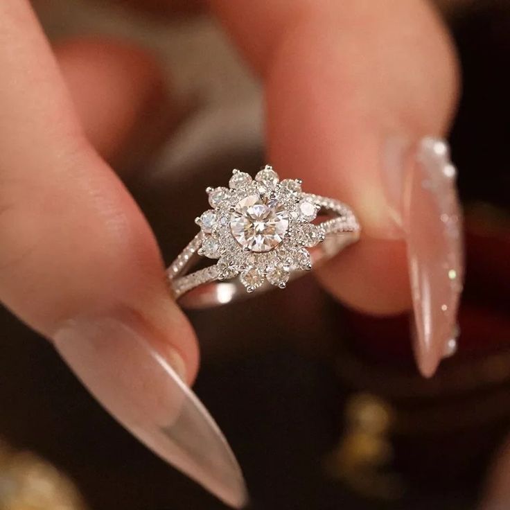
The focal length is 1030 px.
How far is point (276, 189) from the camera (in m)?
0.11
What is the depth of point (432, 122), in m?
0.13
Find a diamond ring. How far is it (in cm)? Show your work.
Location: (258, 238)
Opposite edges: (168, 278), (340, 202)
Apparent span = √((340 - 168)² + (278 - 202)²) = 188 px
Actual span ≈ 1.9 cm
Depth = focal length × actual span / apparent span = 1030 × 1.9 / 188 = 10.4 cm
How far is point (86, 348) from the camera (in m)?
0.12
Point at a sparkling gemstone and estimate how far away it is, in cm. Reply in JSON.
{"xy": [259, 223], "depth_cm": 10.6}
